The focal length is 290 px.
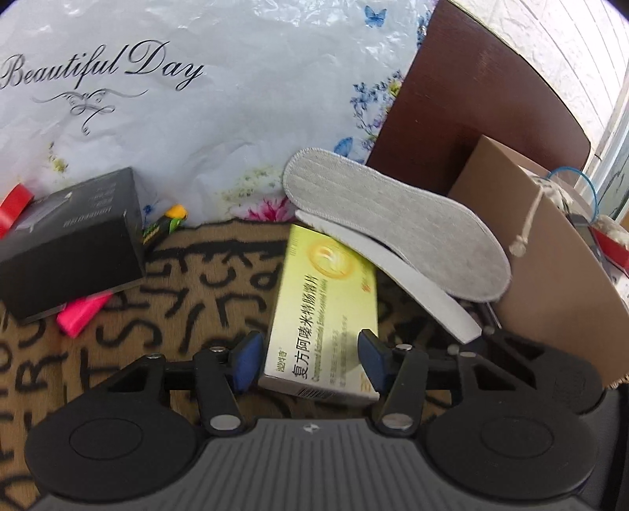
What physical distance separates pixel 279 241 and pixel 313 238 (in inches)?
1.25

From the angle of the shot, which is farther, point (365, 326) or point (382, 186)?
point (382, 186)

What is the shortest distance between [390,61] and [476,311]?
22.7cm

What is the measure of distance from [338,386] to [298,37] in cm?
21.9

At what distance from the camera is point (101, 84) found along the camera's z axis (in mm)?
131

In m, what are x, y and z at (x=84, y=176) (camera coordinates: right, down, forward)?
(-0.181, -0.072, 0.174)

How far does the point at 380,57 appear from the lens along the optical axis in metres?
0.177

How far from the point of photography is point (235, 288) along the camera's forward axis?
0.188 metres

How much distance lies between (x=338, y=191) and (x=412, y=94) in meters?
0.111

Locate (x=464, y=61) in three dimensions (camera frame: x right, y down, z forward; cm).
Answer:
(14.2, -18.8, 19.0)

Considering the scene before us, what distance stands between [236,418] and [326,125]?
0.703ft

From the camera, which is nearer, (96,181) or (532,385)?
(532,385)

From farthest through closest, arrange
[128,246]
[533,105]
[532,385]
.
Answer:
[533,105]
[128,246]
[532,385]

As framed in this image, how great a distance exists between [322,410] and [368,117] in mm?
217

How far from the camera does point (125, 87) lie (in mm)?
141

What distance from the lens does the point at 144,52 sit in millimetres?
128

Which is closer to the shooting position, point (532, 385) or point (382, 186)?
point (532, 385)

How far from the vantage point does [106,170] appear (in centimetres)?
18.0

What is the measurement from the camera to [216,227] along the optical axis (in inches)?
9.04

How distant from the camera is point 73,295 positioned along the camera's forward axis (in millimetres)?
125

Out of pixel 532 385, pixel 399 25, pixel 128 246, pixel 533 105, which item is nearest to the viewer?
pixel 532 385

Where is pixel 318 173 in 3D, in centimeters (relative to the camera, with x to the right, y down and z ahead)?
(0.7, -7.7, 23.4)

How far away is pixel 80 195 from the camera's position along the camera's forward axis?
0.478 feet
